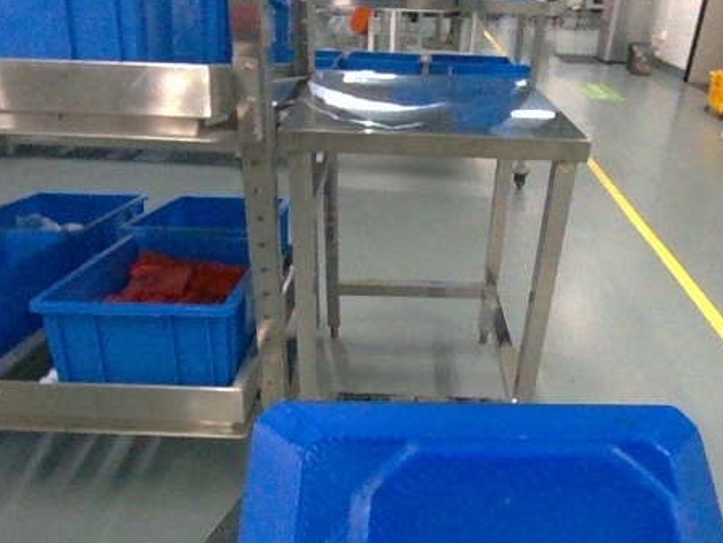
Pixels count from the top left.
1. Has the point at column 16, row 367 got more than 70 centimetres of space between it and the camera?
yes
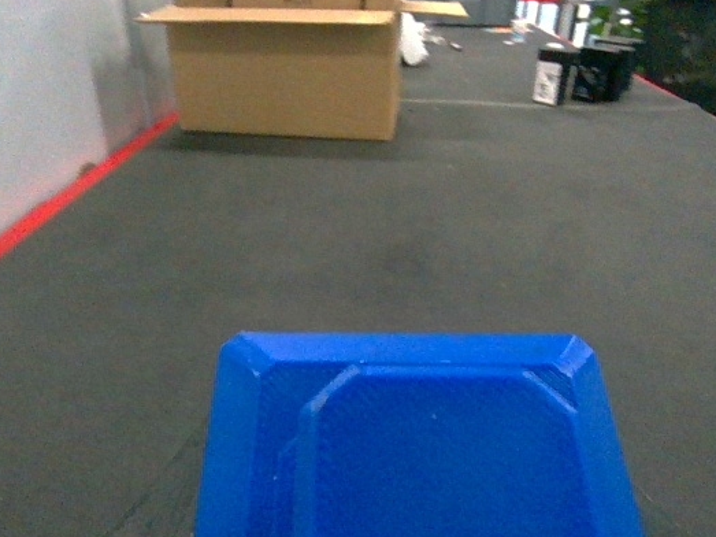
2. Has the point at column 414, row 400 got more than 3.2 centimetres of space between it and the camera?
yes
